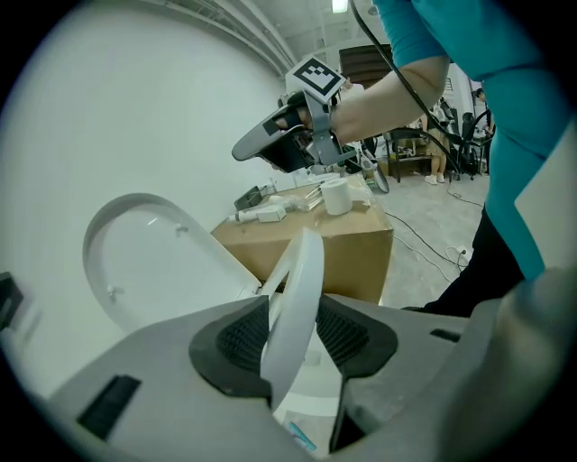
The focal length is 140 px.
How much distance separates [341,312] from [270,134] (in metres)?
0.203

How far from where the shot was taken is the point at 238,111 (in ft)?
3.139

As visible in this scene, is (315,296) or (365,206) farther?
(365,206)

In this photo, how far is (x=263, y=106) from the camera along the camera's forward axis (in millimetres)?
1359

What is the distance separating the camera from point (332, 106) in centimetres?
15.7

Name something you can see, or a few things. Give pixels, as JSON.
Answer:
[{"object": "upright lid", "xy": [152, 263]}]

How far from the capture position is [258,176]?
1140 mm

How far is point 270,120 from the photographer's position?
14.9 cm

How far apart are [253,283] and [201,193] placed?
1.834ft

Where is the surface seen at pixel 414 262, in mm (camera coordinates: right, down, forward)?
(892, 234, 771)

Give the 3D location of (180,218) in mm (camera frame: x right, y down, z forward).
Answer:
(-338, -34, 354)

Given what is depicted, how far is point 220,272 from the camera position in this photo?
0.440 m

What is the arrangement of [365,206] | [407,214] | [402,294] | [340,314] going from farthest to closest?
[407,214], [402,294], [365,206], [340,314]

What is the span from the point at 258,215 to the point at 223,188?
15.69 inches

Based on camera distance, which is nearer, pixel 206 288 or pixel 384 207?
pixel 206 288

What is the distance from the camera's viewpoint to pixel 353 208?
17.43 inches

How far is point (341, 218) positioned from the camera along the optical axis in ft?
1.370

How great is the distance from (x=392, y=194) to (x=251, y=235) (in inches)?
77.71
